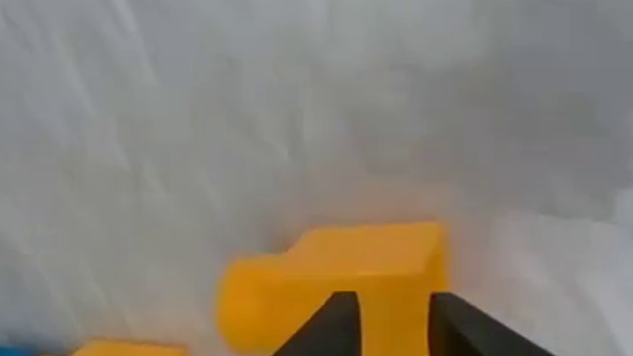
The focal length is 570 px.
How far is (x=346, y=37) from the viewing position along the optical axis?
0.144 m

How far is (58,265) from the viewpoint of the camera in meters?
0.198

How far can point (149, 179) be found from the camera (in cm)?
17.5

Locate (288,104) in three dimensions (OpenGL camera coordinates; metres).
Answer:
(-0.007, 0.019, -0.154)

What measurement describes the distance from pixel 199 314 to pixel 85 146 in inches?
2.50

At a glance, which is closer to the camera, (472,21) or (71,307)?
(472,21)

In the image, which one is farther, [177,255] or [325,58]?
[177,255]

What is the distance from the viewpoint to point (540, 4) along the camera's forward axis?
0.418ft

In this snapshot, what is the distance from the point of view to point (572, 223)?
0.449 feet

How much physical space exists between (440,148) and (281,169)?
1.75 inches

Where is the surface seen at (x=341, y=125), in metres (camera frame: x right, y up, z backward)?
(0.007, 0.013, -0.150)

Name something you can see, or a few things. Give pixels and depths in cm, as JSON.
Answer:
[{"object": "wide cross-end", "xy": [330, 270], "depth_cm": 12.9}]

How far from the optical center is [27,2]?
0.173 meters

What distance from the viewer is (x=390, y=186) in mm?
150

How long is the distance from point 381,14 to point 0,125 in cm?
13.0

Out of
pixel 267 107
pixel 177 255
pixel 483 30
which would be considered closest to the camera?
pixel 483 30

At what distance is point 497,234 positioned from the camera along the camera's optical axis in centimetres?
14.4

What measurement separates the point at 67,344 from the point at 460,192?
0.154m
